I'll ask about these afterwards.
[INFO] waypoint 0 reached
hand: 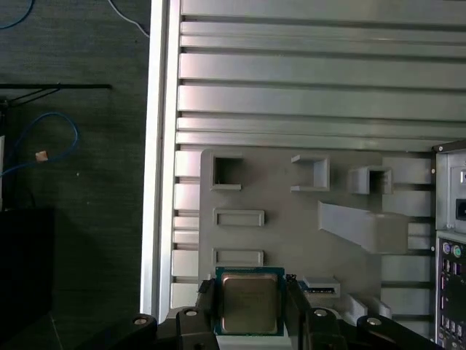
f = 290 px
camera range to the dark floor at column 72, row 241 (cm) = 118.0
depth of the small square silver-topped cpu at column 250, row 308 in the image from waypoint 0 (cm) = 15.1
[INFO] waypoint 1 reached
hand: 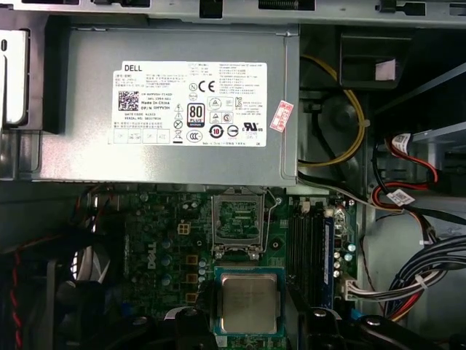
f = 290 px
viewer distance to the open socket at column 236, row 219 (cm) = 28.5
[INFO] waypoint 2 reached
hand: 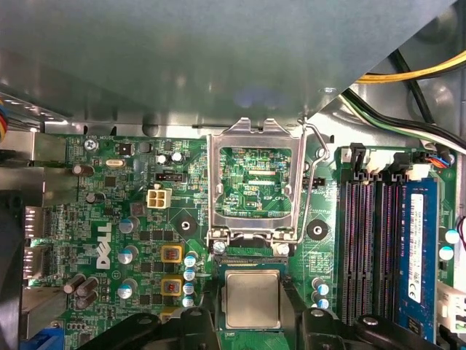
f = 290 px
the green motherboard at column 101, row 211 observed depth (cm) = 16.5
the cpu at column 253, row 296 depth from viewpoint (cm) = 15.5
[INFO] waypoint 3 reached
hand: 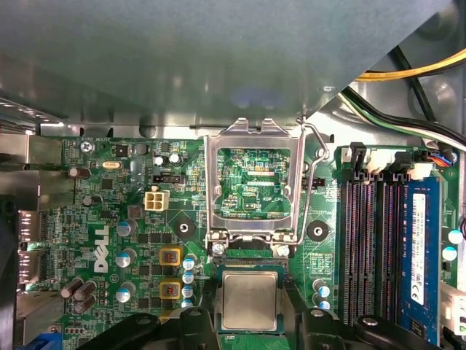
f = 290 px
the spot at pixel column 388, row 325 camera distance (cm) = 10.5
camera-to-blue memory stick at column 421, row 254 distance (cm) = 14.0
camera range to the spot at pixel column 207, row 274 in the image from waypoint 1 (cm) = 28.2
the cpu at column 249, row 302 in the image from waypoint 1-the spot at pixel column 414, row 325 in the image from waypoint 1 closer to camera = cpu at column 249, row 302 in the image from waypoint 1
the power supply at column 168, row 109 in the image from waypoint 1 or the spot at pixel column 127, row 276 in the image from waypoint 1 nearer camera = power supply at column 168, row 109 in the image from waypoint 1
